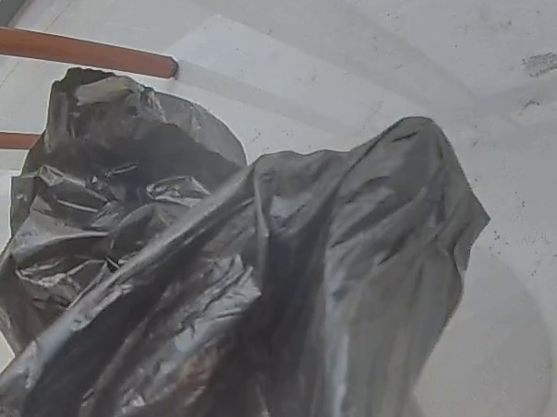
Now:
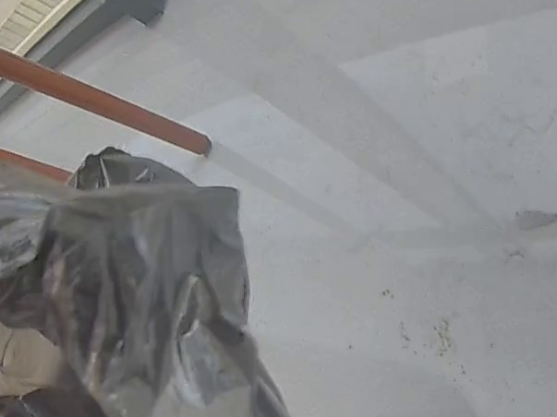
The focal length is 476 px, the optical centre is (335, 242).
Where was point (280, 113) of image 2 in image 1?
[246, 16]
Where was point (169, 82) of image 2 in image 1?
[121, 17]
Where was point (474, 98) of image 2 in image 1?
out of view
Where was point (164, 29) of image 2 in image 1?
out of view
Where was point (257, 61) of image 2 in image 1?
out of view
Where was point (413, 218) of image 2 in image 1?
[413, 89]
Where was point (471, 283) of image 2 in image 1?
[489, 144]
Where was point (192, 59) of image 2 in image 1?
out of view
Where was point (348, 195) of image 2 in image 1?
[338, 81]
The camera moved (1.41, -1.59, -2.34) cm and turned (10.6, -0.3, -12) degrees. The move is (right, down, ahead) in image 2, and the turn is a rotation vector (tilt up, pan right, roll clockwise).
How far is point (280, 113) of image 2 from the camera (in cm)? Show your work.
Match in image 1: (246, 16)
Lens distortion: too large to triangulate
Estimated depth ≈ 53.2 cm
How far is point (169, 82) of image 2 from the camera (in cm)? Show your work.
Match in image 1: (121, 17)
Lens distortion: too large to triangulate
Estimated depth ≈ 69.7 cm
